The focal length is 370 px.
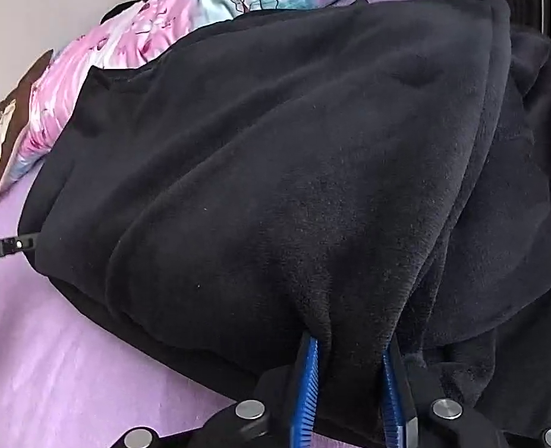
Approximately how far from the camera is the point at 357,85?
0.14 meters

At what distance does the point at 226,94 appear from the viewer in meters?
0.23

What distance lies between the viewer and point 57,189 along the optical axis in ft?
1.21

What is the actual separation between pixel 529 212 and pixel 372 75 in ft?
0.28

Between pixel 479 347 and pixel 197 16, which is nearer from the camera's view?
pixel 479 347

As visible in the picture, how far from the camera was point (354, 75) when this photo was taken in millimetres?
150

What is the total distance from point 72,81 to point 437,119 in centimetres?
86.2

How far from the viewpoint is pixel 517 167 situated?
0.12 metres

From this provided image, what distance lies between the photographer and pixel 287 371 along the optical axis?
93mm

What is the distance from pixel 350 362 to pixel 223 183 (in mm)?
91

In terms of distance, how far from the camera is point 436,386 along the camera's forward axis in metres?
0.08

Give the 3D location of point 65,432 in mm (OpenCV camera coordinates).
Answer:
(-253, 222, 319)

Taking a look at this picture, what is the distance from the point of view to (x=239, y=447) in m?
0.06

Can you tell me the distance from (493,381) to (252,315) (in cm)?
8.9

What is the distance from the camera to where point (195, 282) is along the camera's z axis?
146 mm

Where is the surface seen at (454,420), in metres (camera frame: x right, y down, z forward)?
(0.036, 0.041, 0.062)

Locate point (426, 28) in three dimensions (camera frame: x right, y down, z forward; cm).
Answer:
(7.1, -10.2, 15.7)

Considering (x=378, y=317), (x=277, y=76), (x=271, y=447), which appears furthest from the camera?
(x=277, y=76)

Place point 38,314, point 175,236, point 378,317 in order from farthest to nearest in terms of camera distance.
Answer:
point 38,314 > point 175,236 > point 378,317

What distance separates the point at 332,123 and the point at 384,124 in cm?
2.1

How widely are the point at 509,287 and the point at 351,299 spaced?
57 mm

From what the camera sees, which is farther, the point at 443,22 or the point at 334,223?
the point at 443,22

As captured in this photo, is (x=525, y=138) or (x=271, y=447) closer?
(x=271, y=447)
